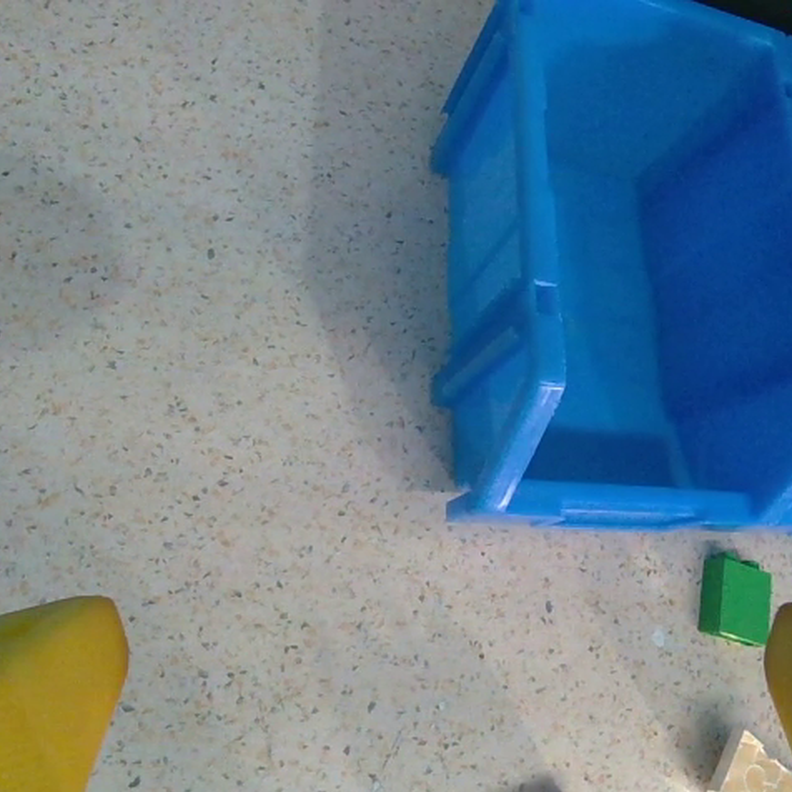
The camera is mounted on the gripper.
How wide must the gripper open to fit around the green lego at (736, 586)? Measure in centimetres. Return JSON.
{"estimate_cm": 3.6}
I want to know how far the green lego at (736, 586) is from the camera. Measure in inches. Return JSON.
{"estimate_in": 13.1}
